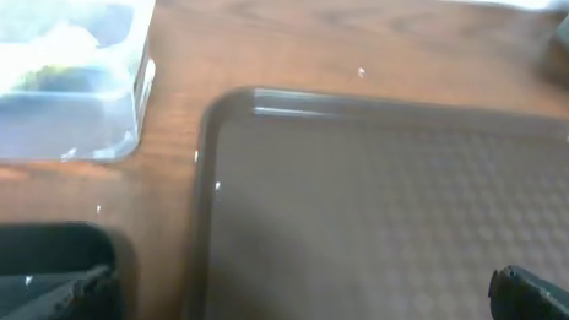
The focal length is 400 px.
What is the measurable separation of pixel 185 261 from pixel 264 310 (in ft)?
0.188

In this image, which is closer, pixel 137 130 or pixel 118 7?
pixel 137 130

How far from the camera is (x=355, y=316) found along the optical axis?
244 mm

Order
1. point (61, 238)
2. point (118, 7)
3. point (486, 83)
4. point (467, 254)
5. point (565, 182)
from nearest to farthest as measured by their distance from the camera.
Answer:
point (61, 238)
point (467, 254)
point (118, 7)
point (565, 182)
point (486, 83)

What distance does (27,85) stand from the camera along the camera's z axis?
231mm

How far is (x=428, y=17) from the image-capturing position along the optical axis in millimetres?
543

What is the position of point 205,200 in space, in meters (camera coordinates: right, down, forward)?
(-0.055, 0.028, 0.282)

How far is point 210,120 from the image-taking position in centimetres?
33.2

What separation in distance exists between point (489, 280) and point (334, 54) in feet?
0.904

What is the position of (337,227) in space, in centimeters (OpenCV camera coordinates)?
(3.9, 4.8, 28.6)

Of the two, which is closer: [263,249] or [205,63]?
[263,249]

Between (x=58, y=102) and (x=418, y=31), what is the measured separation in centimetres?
43.4

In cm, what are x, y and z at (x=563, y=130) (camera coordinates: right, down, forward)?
(29.7, -3.1, 40.5)

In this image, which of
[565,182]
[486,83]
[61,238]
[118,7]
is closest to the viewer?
[61,238]

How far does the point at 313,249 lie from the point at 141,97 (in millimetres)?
166

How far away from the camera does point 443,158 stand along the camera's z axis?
35.2 cm

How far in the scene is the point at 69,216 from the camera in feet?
0.852

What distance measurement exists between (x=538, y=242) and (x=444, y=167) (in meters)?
0.093

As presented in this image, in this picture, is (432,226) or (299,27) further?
(299,27)

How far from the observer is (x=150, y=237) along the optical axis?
0.850ft

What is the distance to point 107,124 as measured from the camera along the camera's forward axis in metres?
0.268

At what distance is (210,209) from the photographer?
279mm

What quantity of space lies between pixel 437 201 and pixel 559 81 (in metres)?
0.316
